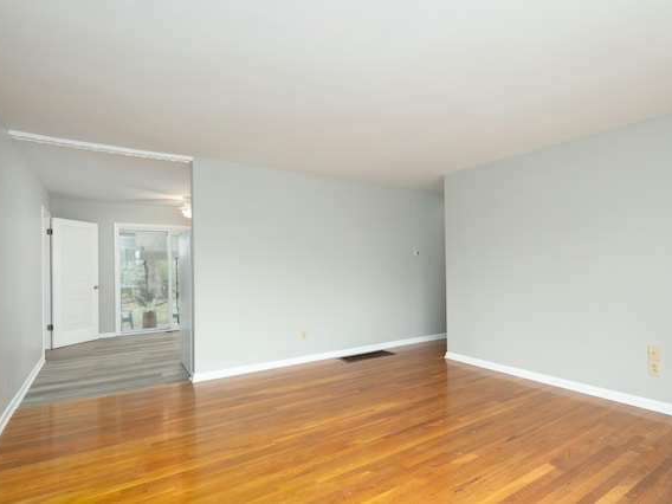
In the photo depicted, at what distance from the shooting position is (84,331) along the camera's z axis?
638 cm

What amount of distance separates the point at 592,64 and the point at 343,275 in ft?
11.7

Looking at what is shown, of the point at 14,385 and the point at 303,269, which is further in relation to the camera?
the point at 303,269

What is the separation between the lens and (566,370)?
12.1ft

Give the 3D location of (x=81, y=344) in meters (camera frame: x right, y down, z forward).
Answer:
(-4.03, 1.47, 6.20)

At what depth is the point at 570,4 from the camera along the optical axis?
5.69ft

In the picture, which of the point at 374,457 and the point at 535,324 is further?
the point at 535,324

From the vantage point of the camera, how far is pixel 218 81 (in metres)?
2.44

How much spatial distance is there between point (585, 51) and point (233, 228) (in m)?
3.50

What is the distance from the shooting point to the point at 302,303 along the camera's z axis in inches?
191

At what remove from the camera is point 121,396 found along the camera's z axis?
3.70m

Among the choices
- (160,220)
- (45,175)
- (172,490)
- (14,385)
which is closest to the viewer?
(172,490)

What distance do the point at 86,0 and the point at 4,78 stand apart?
1196 mm

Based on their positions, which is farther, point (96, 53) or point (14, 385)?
point (14, 385)

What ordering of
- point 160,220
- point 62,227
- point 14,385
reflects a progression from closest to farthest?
point 14,385 < point 62,227 < point 160,220

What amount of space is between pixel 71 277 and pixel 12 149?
3263 mm

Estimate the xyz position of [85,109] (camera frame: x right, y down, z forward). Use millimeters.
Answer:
(-1844, -1053, 2885)

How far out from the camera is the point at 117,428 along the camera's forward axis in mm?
2960

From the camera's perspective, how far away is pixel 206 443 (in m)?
2.69

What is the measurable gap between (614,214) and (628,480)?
219cm

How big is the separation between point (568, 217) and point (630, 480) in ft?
7.66

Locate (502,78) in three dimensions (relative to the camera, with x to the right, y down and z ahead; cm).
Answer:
(105, -109, 242)

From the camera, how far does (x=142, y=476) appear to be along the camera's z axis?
7.46 feet
